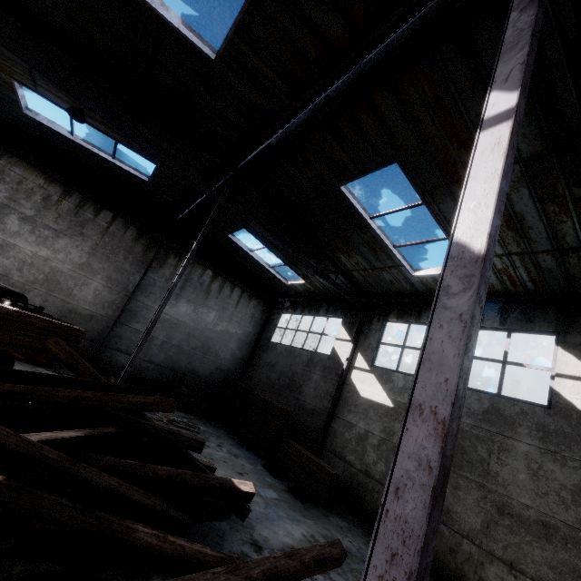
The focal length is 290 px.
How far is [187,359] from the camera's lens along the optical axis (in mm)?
16594

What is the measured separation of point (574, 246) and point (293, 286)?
473 inches

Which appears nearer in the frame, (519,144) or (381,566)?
(381,566)

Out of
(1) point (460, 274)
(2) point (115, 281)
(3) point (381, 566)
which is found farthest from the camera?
(2) point (115, 281)

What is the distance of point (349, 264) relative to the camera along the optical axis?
11859 mm

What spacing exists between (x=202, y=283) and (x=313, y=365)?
26.5 ft

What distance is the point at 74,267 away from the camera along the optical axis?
44.9 feet

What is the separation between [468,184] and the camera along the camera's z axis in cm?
218

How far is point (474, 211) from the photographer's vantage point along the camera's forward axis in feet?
6.66

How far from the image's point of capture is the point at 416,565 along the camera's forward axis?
1.33 metres

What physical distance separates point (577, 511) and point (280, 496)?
22.6 ft

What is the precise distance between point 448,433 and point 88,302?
16322mm

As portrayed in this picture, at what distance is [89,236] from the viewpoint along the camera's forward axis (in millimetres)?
14039

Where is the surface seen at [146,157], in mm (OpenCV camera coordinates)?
(-5429, -5018, 10961)

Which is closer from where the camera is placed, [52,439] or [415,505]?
[415,505]

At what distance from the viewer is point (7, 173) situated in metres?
12.4

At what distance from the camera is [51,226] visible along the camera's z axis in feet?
43.4

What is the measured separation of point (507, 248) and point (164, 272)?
1512cm

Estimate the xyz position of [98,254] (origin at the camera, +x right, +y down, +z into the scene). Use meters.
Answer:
(-9.41, -1.76, 14.24)

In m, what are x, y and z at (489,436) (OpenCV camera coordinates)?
(5.40, 3.95, 7.88)

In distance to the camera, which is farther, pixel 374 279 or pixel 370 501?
pixel 374 279

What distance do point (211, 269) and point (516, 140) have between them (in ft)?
54.1

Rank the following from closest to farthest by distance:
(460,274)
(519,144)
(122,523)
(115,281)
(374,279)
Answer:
(460,274), (122,523), (519,144), (374,279), (115,281)
